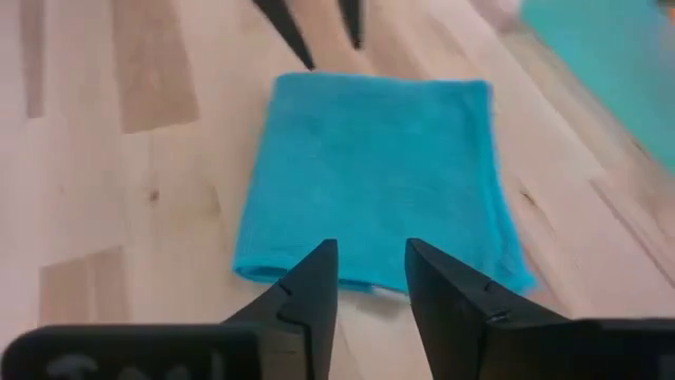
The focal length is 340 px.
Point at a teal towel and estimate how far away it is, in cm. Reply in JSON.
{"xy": [375, 170], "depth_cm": 21.2}
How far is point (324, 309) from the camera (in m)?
0.07
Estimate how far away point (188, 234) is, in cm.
18.5
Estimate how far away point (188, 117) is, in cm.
22.1
